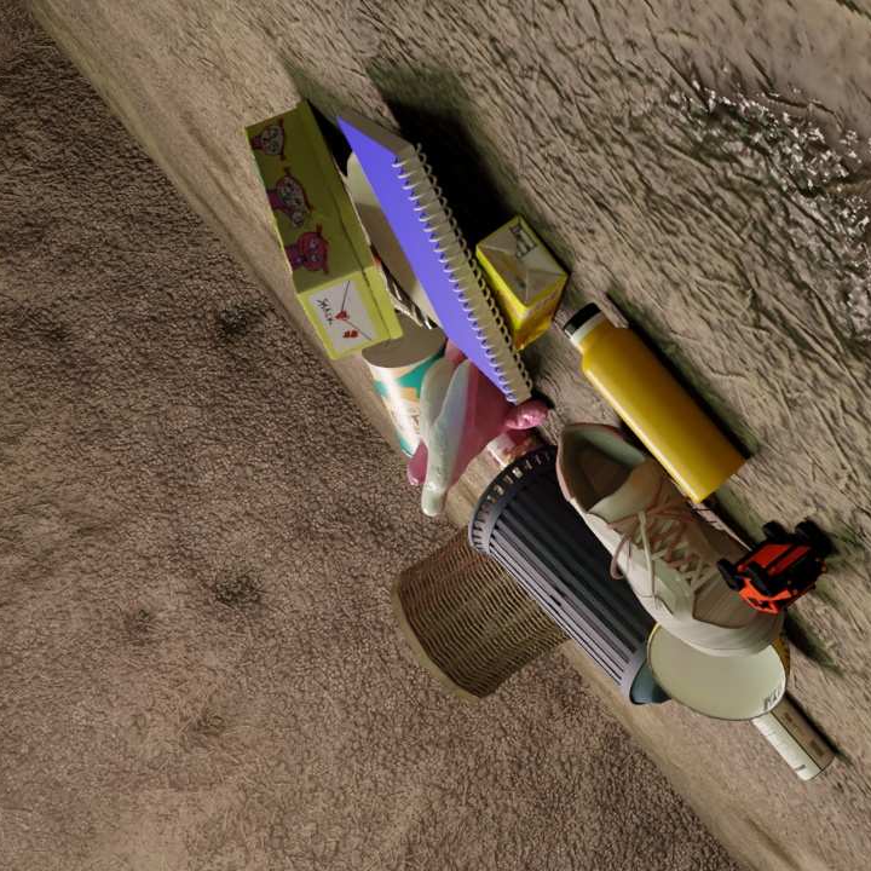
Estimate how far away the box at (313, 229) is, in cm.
105.8
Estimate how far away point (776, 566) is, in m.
0.707
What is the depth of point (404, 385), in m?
1.212
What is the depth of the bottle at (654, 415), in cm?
72.3
